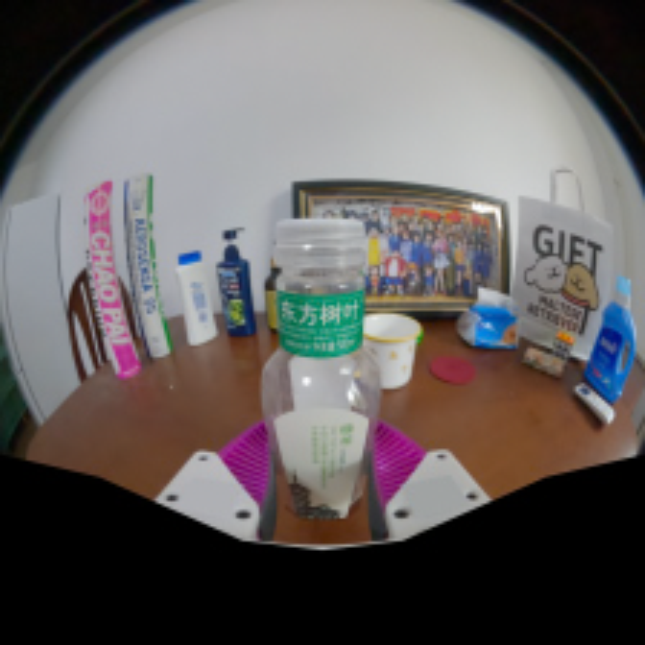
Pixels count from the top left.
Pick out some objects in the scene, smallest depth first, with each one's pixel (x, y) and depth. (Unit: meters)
1. white plastic cup: [390, 338], 0.326 m
2. white green long box: [139, 226], 0.353 m
3. red round coaster: [459, 372], 0.383 m
4. blue tissue pack: [493, 321], 0.445 m
5. dark blue pump bottle: [234, 274], 0.493 m
6. framed group photo: [427, 249], 0.572 m

